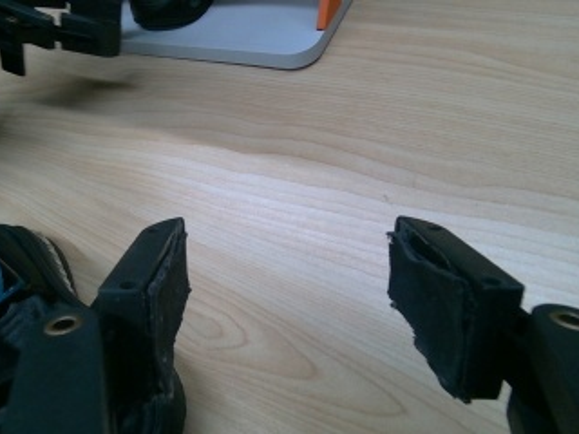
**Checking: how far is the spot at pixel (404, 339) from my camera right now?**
18.5 cm

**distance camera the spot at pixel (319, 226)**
22.3 cm

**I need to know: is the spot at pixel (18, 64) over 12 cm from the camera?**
yes

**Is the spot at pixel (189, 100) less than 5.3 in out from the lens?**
no

